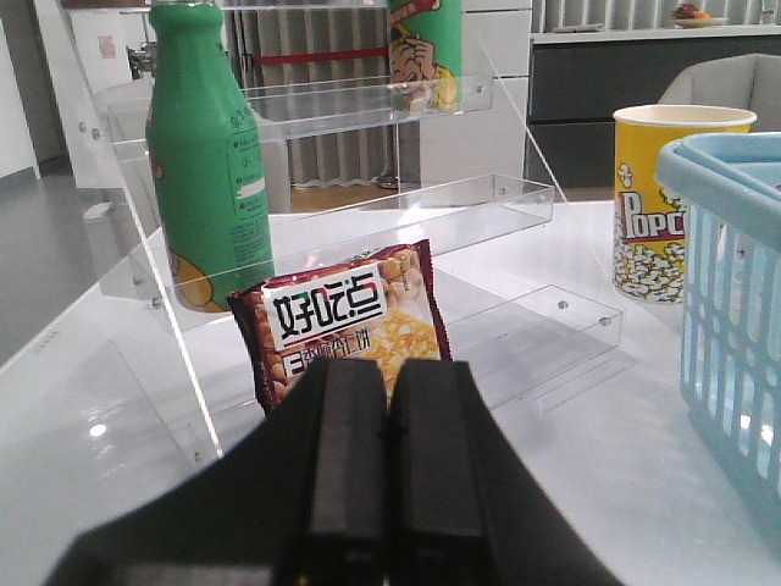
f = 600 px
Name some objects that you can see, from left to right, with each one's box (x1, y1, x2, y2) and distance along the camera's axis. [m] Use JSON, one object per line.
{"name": "green bottle", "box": [146, 0, 272, 311], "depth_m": 0.350}
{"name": "brown snack packet", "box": [228, 241, 450, 411], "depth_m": 0.388}
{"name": "green bottle", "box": [388, 0, 462, 110], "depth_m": 0.533}
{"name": "yellow paper cup", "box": [613, 105, 757, 303], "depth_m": 0.568}
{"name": "light blue plastic basket", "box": [657, 133, 781, 549], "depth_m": 0.295}
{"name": "beige chair", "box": [659, 54, 781, 131], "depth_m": 1.681}

